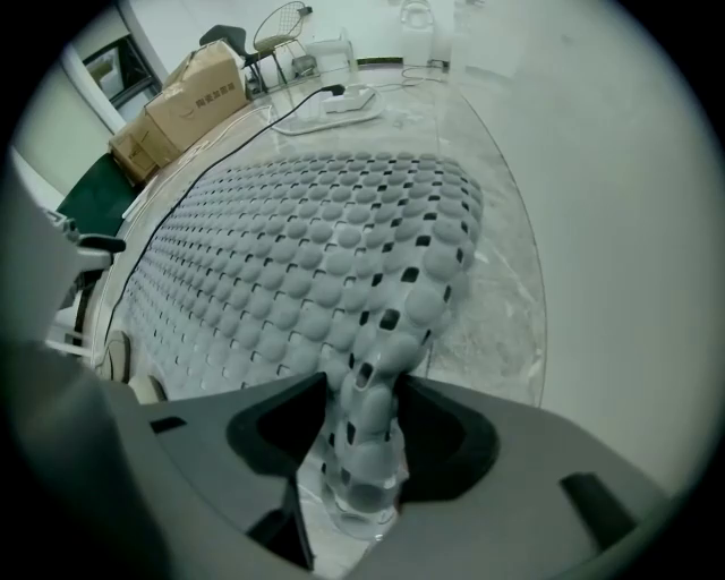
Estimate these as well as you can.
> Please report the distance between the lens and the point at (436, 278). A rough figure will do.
~9 cm
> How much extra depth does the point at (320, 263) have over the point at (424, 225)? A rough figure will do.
~3 cm
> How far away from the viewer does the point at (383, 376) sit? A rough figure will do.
~8 cm
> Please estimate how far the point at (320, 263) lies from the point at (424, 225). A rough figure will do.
~9 cm
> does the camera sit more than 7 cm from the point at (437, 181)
yes
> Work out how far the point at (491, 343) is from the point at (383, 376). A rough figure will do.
~9 cm
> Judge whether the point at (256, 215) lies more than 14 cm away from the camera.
yes
